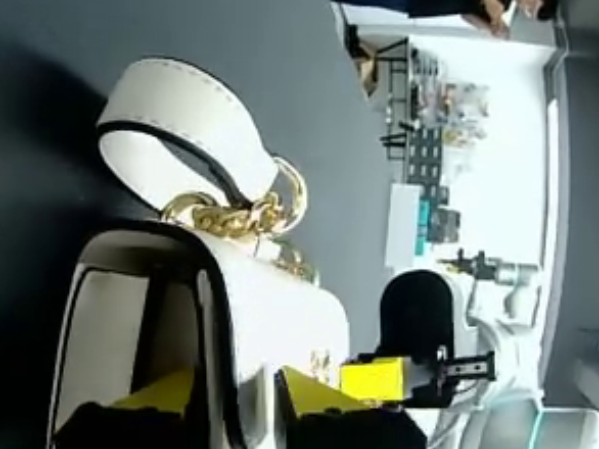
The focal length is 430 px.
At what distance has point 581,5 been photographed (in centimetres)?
430.4

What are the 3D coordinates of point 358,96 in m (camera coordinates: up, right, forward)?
(0.195, 0.094, 0.644)

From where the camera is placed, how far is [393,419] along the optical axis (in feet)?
0.275

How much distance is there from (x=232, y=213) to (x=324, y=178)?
30.4 centimetres

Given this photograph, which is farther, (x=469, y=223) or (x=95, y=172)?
(x=469, y=223)

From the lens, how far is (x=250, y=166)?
121 mm

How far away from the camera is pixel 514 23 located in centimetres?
478.4

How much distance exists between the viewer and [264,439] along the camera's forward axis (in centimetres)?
11.0

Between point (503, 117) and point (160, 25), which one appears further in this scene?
point (503, 117)

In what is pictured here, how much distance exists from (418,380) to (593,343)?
19.354 feet

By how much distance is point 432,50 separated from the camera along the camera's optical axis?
5153 mm

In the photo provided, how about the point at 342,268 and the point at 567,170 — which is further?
the point at 567,170

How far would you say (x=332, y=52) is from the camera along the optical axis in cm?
44.6

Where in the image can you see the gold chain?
(236, 219)

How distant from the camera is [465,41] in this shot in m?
4.979

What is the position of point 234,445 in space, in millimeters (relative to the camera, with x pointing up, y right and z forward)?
(-56, -15, 98)

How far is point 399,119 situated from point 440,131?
0.568m

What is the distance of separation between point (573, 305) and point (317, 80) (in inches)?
232.19
